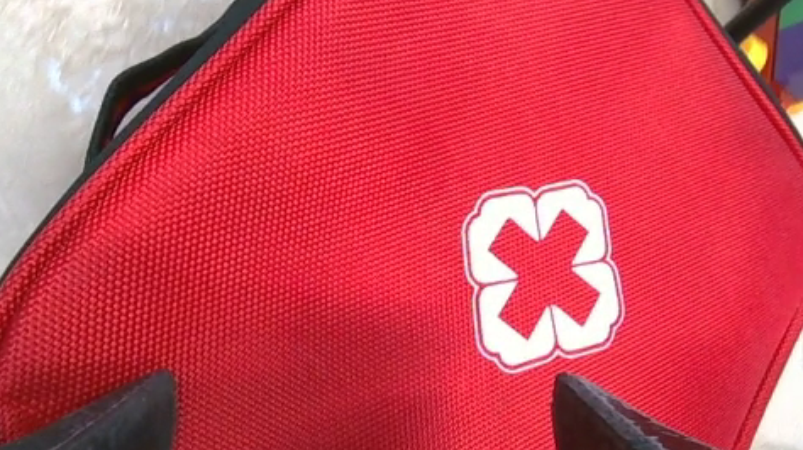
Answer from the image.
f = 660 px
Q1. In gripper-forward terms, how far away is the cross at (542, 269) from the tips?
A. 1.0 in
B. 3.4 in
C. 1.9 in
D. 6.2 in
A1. C

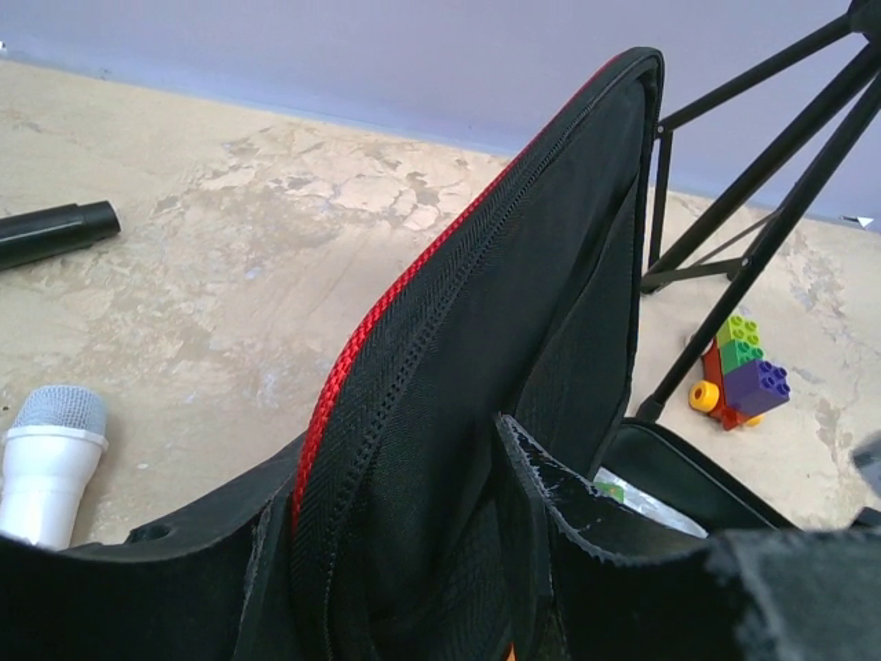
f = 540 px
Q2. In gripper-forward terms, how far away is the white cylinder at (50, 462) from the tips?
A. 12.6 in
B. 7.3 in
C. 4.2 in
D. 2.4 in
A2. D

